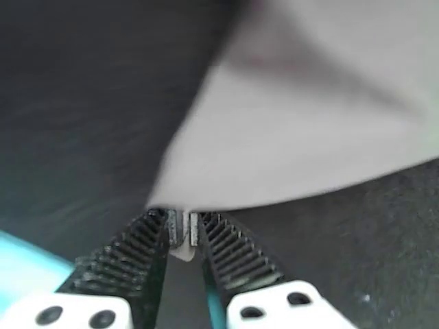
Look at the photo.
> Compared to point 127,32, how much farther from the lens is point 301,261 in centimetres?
approximately 3.4 cm
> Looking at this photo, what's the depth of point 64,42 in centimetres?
approximately 13.1 cm
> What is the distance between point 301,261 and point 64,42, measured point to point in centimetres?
approximately 15.3 cm
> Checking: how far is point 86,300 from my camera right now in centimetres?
approximately 7.4 cm
